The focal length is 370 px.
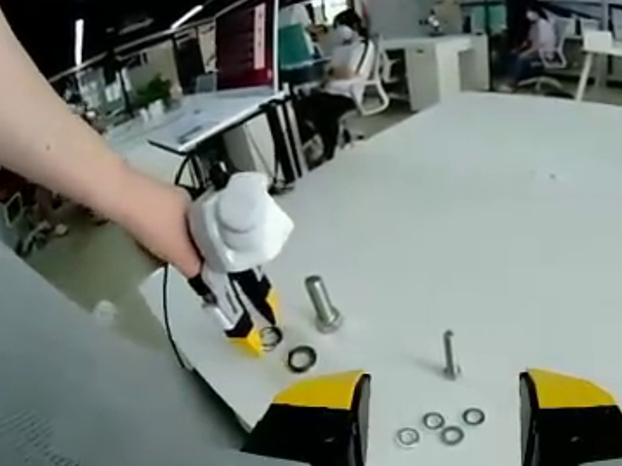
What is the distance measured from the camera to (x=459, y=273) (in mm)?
414

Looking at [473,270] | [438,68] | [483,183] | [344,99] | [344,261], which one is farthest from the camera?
[438,68]

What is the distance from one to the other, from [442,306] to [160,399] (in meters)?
0.347

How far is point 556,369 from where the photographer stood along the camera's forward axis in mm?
261

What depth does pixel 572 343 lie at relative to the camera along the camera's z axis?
0.902 feet

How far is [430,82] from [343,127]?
4.810ft

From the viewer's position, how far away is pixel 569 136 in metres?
0.663

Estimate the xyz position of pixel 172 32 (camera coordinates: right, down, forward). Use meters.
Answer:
(-2.452, -3.015, 4.976)

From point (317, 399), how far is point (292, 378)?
0.935 feet

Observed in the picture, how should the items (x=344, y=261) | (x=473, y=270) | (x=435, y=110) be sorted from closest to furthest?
1. (x=473, y=270)
2. (x=344, y=261)
3. (x=435, y=110)

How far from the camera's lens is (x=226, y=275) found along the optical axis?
0.347 meters

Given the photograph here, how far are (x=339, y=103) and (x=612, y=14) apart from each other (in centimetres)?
465.6

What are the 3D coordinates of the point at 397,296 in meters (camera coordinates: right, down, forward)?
(0.098, 0.074, 0.416)

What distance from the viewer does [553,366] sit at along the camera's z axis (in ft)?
0.869

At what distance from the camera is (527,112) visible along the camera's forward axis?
86.6 centimetres

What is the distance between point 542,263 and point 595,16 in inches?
236.61

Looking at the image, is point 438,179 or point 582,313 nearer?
point 582,313

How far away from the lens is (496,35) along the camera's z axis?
11.971ft

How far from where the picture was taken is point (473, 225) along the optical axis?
0.487 meters

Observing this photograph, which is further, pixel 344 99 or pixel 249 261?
pixel 344 99

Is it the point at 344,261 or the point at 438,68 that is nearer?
the point at 344,261

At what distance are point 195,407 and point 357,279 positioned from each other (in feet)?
0.845

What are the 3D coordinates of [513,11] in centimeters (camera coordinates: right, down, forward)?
(235.8, -286.1, 351.9)
